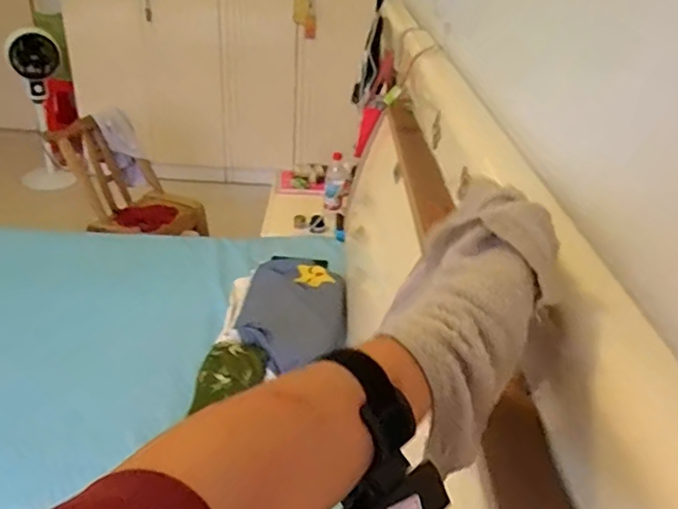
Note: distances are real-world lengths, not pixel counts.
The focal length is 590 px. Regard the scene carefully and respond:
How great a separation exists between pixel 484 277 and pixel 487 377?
0.07m

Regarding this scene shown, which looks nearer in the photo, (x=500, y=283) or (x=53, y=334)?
(x=500, y=283)

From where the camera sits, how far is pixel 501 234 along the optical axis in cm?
43.9

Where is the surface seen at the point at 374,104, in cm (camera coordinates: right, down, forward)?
(10.4, -43.7, 172.5)

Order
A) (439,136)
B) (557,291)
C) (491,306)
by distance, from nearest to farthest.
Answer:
(491,306), (557,291), (439,136)

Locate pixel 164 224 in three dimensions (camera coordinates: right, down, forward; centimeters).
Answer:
(-77.3, -13.3, 261.1)

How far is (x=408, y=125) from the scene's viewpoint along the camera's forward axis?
5.013 feet

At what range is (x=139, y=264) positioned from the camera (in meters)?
1.91

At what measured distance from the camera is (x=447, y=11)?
1.29m

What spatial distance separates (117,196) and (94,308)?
2.918ft

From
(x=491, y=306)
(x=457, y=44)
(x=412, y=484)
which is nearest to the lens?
(x=412, y=484)

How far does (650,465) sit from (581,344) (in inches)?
3.72

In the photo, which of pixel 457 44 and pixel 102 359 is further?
pixel 102 359

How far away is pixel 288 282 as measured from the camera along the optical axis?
1580mm

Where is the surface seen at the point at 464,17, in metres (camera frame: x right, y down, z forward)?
(0.269, -0.507, 1.268)

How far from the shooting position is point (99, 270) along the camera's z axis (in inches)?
74.14

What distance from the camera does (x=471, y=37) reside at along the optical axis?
1.26 m

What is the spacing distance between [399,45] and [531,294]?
1.35 metres

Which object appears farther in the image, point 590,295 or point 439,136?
point 439,136

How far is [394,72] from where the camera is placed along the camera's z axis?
65.44 inches

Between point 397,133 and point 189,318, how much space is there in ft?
3.33

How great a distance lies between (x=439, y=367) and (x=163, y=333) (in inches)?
72.57

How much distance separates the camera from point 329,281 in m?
1.57
